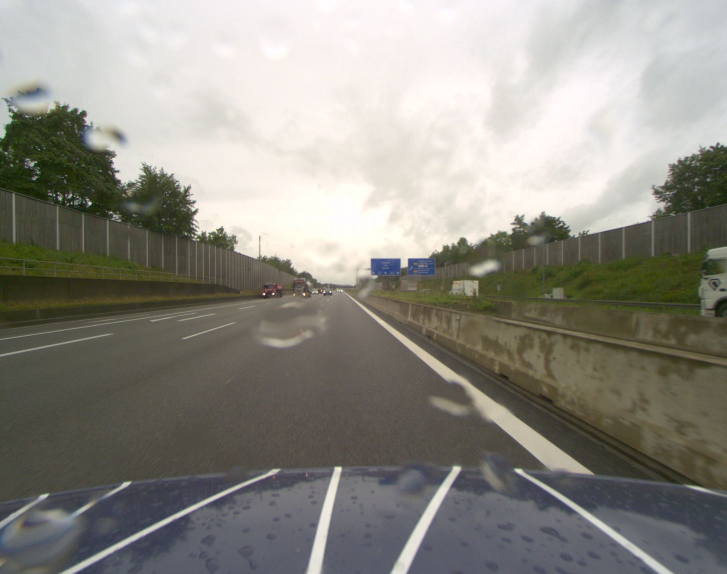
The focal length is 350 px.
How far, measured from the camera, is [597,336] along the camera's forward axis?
31.6 ft

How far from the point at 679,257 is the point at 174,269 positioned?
56.3m

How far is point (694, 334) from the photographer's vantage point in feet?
23.5

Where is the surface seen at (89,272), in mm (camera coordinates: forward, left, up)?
(27049, 22445, 1150)

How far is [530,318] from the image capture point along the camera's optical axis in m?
13.0

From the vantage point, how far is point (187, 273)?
1907 inches

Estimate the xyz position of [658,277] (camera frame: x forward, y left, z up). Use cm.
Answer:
(3501, -2720, 81)

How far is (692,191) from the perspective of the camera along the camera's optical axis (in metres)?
37.9

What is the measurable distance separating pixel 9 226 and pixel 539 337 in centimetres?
3440

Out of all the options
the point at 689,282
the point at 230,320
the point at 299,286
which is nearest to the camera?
the point at 230,320

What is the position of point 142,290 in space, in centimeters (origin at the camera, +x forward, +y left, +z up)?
(3165, 2103, -32)

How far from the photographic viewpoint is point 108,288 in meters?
26.9

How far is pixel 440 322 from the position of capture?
31.9 feet

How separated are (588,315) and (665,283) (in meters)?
30.2

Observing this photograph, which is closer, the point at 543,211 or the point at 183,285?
the point at 183,285

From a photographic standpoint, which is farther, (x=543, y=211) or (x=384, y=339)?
(x=543, y=211)

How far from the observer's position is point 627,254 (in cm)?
4485

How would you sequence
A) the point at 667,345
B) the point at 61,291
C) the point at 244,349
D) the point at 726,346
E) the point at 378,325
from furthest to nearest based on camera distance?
the point at 61,291, the point at 378,325, the point at 244,349, the point at 667,345, the point at 726,346

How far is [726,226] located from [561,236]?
30641 millimetres

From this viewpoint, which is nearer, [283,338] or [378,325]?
[283,338]

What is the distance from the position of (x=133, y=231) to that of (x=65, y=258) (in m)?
12.6

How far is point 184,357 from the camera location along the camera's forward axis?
8717 mm

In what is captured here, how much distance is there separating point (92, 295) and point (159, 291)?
9.78 metres
